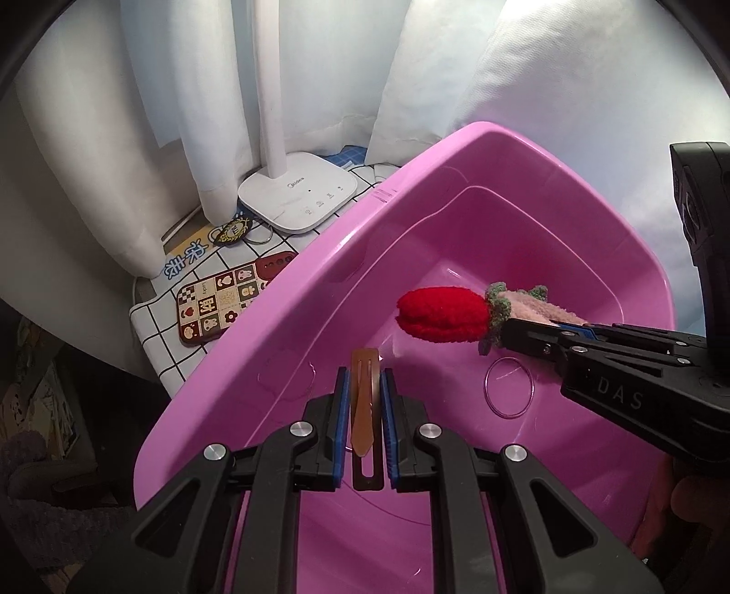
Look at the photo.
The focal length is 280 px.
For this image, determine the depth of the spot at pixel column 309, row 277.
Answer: 0.109 meters
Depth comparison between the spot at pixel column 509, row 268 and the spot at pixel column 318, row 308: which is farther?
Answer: the spot at pixel column 509, row 268
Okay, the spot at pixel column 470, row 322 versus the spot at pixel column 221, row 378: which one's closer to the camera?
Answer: the spot at pixel column 221, row 378
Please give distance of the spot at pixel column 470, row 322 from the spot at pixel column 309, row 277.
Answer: 0.099 meters
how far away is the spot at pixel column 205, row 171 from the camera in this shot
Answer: 0.245 meters
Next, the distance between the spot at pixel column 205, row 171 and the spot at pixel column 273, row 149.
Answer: 0.099 meters
